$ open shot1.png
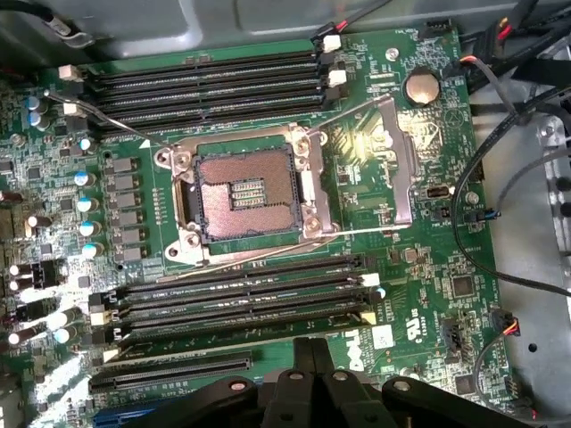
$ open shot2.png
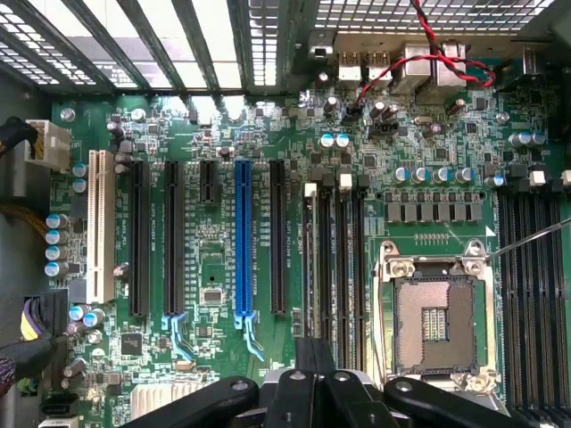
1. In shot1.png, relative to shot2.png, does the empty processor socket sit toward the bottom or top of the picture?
top
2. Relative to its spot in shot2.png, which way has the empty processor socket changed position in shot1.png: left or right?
left
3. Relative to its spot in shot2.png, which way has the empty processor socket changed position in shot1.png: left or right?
left
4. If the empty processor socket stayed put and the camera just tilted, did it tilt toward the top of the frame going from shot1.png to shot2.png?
yes
